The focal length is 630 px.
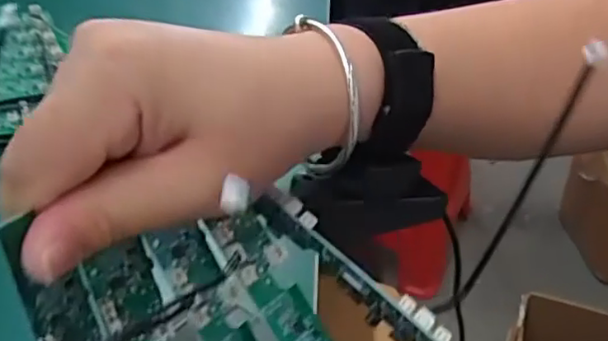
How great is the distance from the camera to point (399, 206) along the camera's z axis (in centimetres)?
28.4

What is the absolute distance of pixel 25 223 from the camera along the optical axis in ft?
0.67

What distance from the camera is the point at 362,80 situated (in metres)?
0.25

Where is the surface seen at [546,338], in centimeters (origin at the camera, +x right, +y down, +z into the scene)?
(37.5, 26.0, 93.0)

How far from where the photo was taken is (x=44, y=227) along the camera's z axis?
0.20 meters

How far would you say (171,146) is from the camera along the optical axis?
21.7cm

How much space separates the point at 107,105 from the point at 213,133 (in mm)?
34

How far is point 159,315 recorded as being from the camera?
9.78 inches

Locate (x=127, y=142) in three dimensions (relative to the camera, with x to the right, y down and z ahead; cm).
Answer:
(-5.6, -0.9, 21.0)

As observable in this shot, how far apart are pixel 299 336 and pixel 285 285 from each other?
0.070 feet

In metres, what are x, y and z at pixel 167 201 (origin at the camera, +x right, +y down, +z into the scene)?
(-0.045, 0.011, 0.217)

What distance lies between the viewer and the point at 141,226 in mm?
216

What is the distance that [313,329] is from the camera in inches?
10.15

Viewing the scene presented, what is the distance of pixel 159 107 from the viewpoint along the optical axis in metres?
0.21
